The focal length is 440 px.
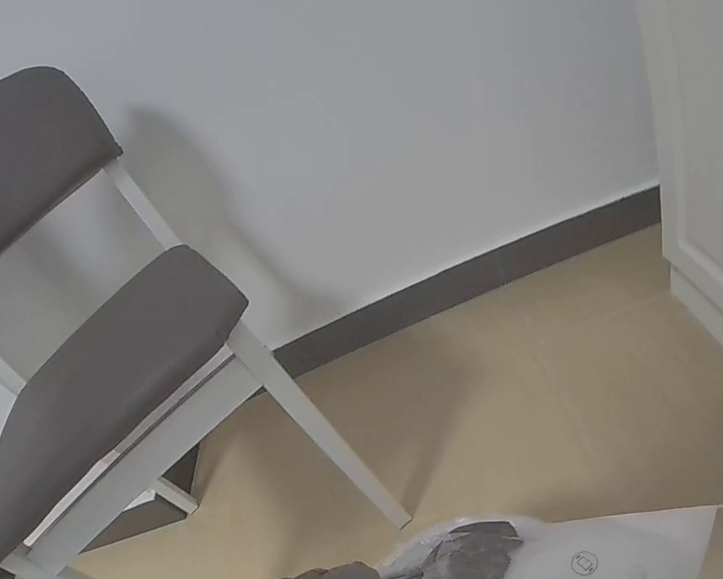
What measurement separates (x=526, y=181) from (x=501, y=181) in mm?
49

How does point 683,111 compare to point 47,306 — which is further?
point 47,306

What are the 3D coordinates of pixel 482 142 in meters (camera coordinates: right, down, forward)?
(0.211, -0.268, 0.778)

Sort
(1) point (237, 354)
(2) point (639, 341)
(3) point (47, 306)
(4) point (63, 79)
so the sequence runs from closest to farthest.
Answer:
(1) point (237, 354) → (4) point (63, 79) → (2) point (639, 341) → (3) point (47, 306)

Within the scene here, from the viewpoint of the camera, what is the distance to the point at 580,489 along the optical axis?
510mm

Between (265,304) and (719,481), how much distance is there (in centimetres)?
84.9

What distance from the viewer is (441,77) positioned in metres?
0.72

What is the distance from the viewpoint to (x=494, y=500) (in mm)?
557

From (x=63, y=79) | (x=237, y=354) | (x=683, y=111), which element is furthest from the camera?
(x=63, y=79)

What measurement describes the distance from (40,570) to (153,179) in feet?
2.10

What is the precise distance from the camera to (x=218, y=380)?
15.72 inches

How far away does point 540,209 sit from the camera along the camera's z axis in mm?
852

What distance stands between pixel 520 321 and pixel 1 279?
0.99 m

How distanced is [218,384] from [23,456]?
235mm

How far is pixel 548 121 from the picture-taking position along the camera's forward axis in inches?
29.98

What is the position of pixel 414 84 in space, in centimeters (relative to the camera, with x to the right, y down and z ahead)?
(8.4, -34.1, 72.2)

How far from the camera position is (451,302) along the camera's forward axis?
0.94m

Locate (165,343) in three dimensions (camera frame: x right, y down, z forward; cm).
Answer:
(-17.3, 4.1, 36.9)

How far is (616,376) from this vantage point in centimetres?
63.0

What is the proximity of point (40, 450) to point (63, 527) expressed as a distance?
7.9 cm

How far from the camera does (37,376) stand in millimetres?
559

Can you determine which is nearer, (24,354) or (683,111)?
(683,111)

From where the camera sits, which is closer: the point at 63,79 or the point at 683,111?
the point at 683,111
